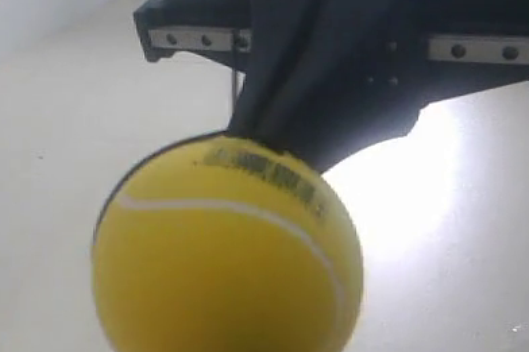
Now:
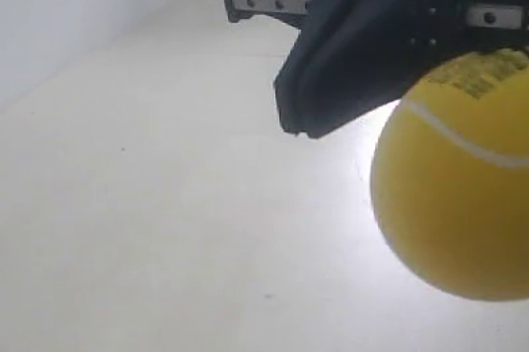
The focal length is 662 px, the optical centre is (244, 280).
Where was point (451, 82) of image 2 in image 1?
moved
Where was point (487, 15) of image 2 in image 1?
moved
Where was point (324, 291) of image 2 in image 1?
hidden
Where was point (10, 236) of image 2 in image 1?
out of view
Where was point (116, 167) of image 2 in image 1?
[33, 180]
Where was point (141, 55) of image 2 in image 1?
[67, 62]
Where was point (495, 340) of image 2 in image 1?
out of view
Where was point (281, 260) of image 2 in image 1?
hidden
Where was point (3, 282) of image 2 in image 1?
out of view
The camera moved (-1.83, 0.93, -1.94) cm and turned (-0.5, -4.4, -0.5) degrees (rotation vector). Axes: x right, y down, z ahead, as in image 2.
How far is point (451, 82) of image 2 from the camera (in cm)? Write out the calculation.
Match in image 1: it moved, so can't triangulate
Depth ≈ 17.3 cm
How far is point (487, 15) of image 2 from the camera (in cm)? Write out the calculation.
Match in image 1: it moved, so can't triangulate
Depth ≈ 19.0 cm
